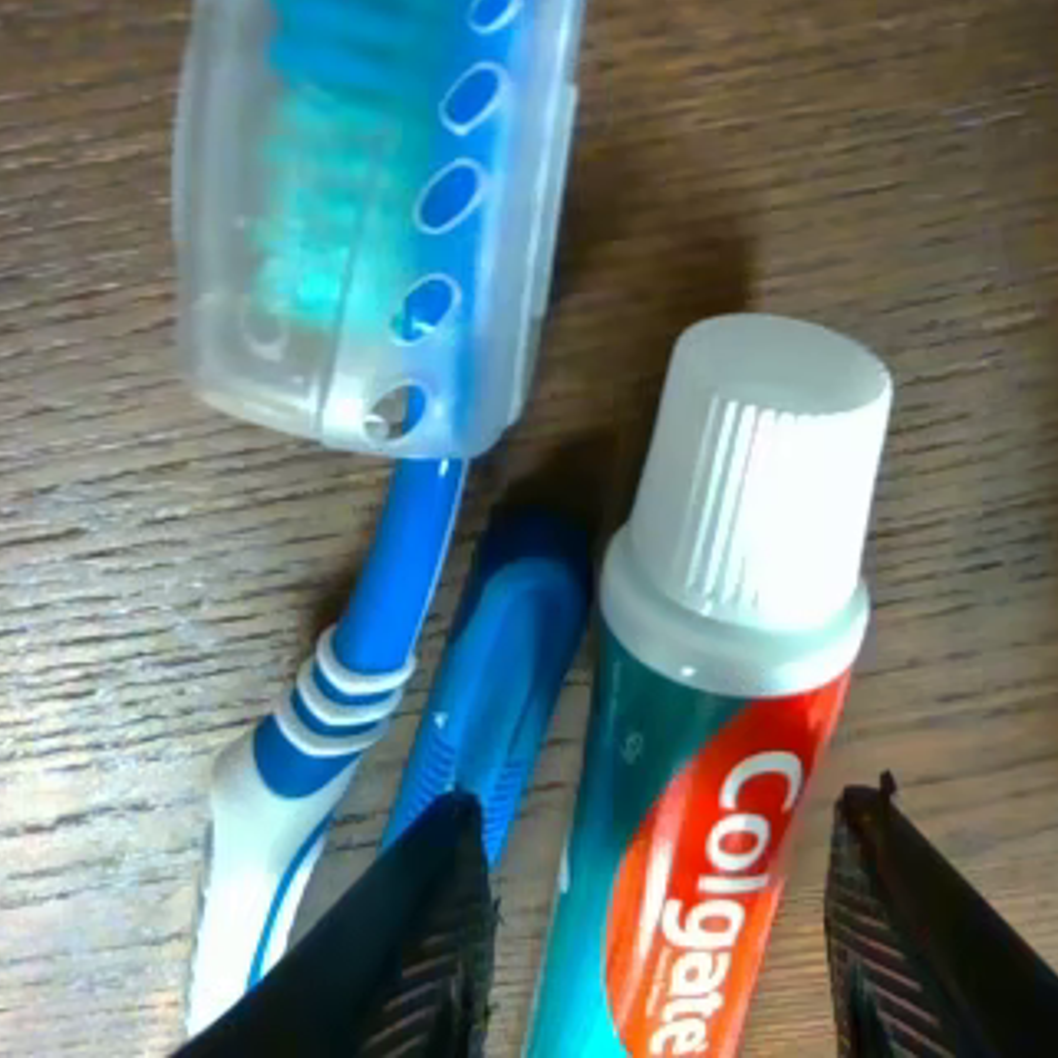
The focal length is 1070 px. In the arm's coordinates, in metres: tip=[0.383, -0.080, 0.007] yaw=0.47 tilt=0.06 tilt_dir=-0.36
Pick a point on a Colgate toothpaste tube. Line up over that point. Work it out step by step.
Colgate toothpaste tube: pixel (716, 693)
Where the gripper would land: (659, 845)
Error right in the picture ~ 0.004 m
Error up in the picture ~ 0.024 m
Picture right, in the arm's axes = (cos(yaw), sin(yaw)) = (cos(0.47), sin(0.47)) = (0.892, 0.453)
Picture up, in the arm's axes = (-sin(yaw), cos(yaw)) = (-0.453, 0.892)
Move = error right * picture right + error up * picture up = 0.004 * (0.892, 0.453) + 0.024 * (-0.453, 0.892) = (-0.007, 0.023) m
Goal = tip + move = (0.383, -0.080) + (-0.007, 0.023) = (0.376, -0.057) m
Distance to move = sqrt((-0.007)**2 + 0.023**2) = 0.024 m
Lined up already (within 0.02 m)? 0.024 >= 0.02, so no
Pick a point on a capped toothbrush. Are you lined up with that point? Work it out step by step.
Capped toothbrush: pixel (377, 169)
Where the gripper would land: (659, 845)
Error right in the picture ~ -0.018 m
Error up in the picture ~ 0.060 m
Picture right, in the arm's axes = (cos(yaw), sin(yaw)) = (cos(0.47), sin(0.47)) = (0.892, 0.453)
Picture up, in the arm's axes = (-sin(yaw), cos(yaw)) = (-0.453, 0.892)
Move = error right * picture right + error up * picture up = -0.018 * (0.892, 0.453) + 0.060 * (-0.453, 0.892) = (-0.043, 0.045) m
Goal = tip + move = (0.383, -0.080) + (-0.043, 0.045) = (0.340, -0.035) m
Distance to move = sqrt((-0.043)**2 + 0.045**2) = 0.062 m
Lined up (within 0.02 m)? 0.062 >= 0.02, so no
